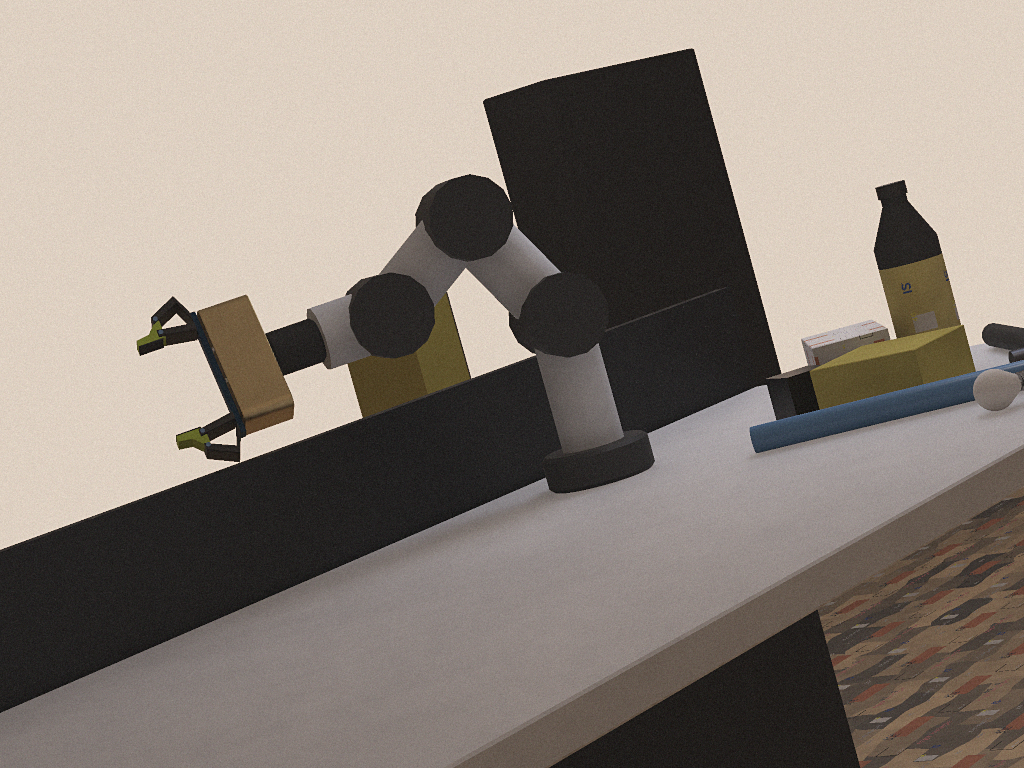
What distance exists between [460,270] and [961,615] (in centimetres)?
225.7

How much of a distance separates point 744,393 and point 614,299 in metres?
1.98

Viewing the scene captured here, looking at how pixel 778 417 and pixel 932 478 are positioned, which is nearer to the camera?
pixel 932 478

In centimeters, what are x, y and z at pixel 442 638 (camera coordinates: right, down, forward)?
(-4.9, 17.9, 160.1)

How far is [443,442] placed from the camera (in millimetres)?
2256

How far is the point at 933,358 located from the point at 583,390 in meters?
0.33

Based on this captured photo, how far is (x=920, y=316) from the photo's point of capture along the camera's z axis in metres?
2.25

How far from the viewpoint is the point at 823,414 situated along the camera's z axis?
2.06m

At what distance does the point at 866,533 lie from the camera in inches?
61.22

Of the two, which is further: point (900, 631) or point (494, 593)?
point (900, 631)

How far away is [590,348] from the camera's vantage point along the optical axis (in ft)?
7.10

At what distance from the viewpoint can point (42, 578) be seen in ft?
6.15

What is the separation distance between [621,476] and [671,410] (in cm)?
38.5

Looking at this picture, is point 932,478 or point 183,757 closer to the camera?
point 183,757

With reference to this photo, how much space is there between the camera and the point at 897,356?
2.10m

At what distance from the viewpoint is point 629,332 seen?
8.215 ft

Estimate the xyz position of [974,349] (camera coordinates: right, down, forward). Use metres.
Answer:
(0.491, -0.037, 2.423)
